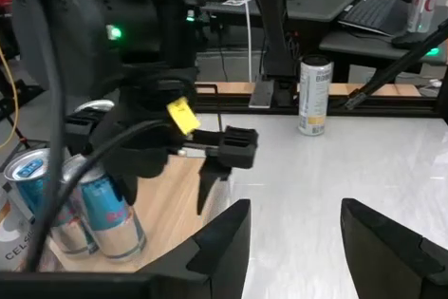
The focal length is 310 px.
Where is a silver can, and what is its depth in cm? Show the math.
Pixel: (424, 23)
Endpoints: (411, 6), (433, 11)
Size in pixels = sqrt((433 - 411)^2 + (11 - 6)^2) = 23 px
True size ≈ 6.5 cm
Distance from the camera = focal length * true size / size in pixels = 310 * 6.5 / 23 = 87.6 cm
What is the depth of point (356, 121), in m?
0.67
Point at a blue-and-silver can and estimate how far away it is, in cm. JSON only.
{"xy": [28, 167], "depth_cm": 30.1}
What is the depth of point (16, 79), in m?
2.71
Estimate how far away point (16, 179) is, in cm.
29.0
